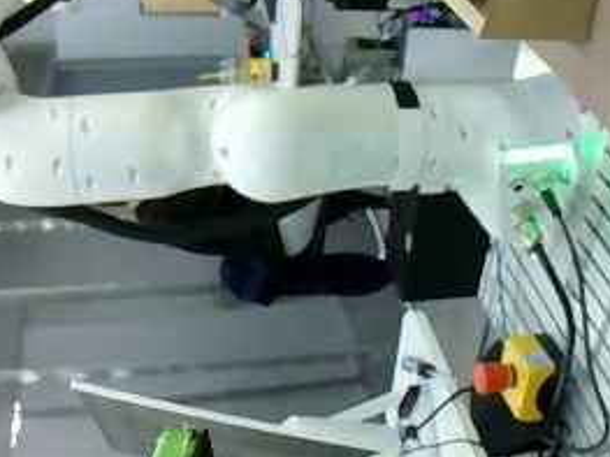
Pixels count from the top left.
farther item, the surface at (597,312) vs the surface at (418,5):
surface at (418,5)
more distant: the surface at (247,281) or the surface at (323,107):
surface at (247,281)
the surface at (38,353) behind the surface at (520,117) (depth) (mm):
3130
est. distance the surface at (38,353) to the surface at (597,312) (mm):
3583
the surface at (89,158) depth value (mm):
811
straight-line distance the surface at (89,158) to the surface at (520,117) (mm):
447
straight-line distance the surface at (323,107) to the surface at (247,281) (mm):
2265
